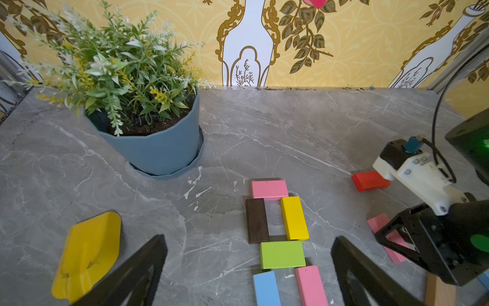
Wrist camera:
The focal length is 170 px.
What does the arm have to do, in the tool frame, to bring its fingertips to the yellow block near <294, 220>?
7.5 centimetres right; 12.4 centimetres down; 12.5 centimetres forward

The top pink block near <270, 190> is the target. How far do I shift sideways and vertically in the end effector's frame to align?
4.2 centimetres right; 10.2 centimetres down

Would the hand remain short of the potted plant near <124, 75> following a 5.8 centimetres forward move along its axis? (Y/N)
Y

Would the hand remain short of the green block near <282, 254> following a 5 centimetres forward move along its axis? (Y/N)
Y

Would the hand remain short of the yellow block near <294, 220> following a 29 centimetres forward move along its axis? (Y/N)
N

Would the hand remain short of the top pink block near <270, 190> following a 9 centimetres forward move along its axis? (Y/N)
Y

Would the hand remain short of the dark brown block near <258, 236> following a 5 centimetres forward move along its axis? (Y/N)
Y

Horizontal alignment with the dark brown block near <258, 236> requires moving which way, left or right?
Right

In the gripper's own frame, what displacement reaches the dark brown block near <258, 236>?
1.9 centimetres right; 13.0 centimetres down; 10.3 centimetres forward

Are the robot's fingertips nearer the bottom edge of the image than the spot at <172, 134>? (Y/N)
Y

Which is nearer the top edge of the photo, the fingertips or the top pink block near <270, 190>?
The top pink block near <270, 190>

